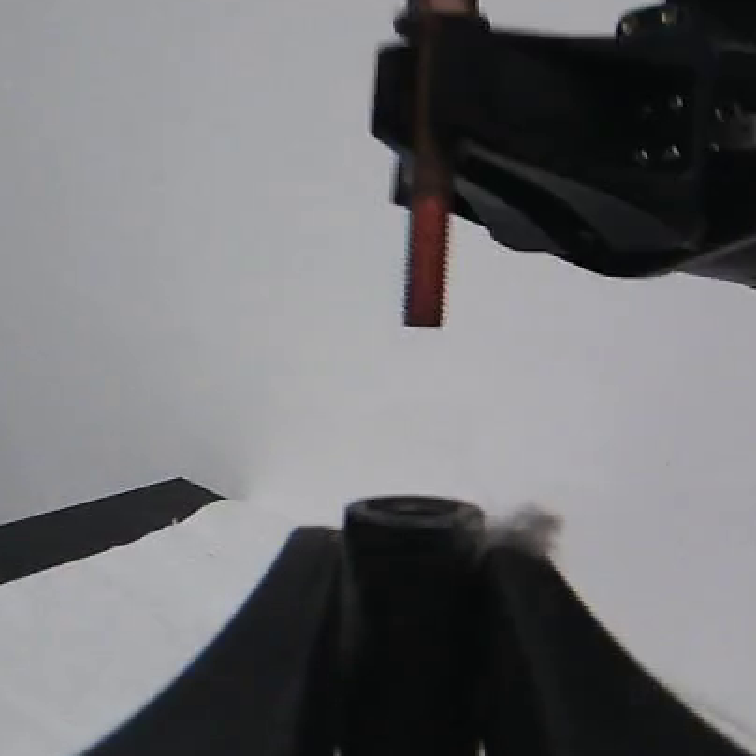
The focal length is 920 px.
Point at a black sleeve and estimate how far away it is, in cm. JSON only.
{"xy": [410, 657], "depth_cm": 10.3}
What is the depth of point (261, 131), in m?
0.82
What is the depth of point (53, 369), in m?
0.97
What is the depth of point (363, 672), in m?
0.10
